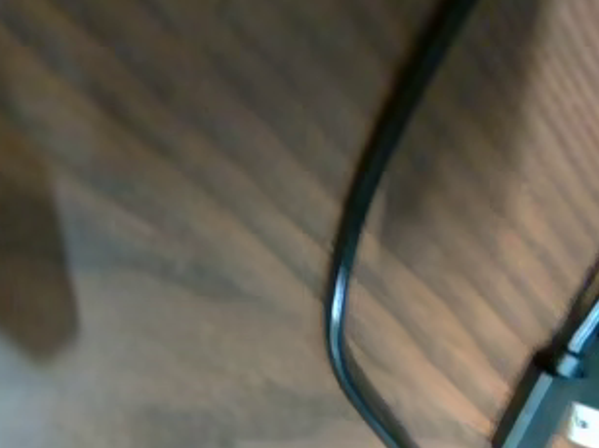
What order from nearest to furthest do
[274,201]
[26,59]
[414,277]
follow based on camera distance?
[26,59], [274,201], [414,277]

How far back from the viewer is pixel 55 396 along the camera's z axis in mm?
108

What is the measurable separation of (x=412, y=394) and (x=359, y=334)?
0.088 ft

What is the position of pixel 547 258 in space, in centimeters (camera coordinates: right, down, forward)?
(5.6, 0.8, 15.0)

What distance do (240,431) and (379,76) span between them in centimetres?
7.6

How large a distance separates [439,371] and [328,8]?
88mm

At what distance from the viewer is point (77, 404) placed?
0.11 metres

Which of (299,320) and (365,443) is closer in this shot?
(299,320)

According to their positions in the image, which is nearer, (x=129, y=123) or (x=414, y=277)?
(x=129, y=123)

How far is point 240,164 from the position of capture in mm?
106

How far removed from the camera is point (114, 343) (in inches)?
4.28

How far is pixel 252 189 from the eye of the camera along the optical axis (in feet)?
0.36

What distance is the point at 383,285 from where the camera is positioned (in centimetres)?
13.1

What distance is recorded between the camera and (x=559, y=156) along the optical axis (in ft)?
0.45

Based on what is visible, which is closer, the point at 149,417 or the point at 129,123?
the point at 129,123

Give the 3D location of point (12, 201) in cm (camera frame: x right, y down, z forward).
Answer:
(-4.3, -0.3, 9.2)

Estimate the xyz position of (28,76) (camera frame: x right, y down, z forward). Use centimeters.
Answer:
(-3.8, -2.0, 8.6)

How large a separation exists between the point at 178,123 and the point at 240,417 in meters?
0.06

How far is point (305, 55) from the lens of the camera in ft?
0.34

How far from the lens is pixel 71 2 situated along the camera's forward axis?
0.280 feet

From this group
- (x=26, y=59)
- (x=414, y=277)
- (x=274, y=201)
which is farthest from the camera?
(x=414, y=277)

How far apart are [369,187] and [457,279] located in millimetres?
35

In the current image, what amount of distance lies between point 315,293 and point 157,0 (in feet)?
0.20
